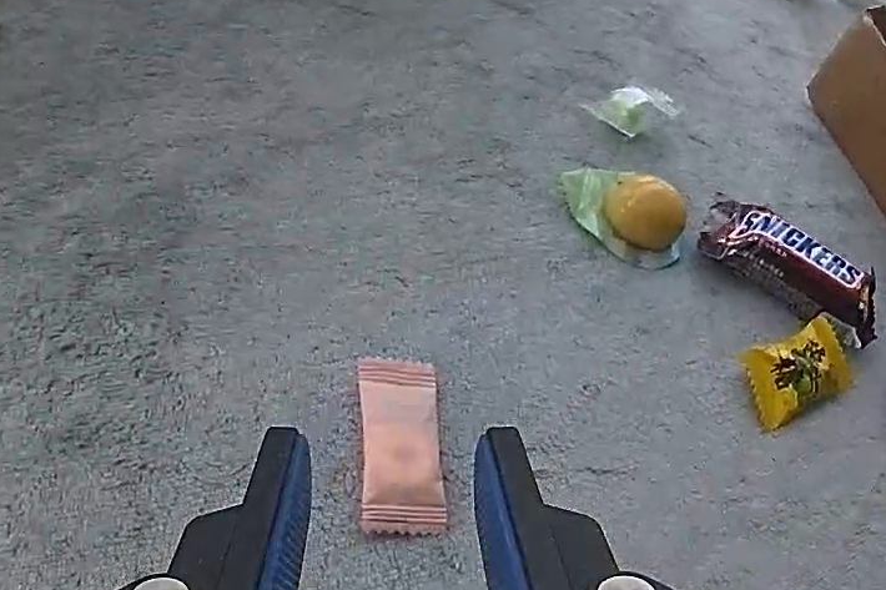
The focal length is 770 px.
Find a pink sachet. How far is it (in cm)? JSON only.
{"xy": [398, 463], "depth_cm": 19.1}
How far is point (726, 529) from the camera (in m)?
0.200
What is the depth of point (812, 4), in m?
0.449
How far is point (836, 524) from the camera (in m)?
0.207
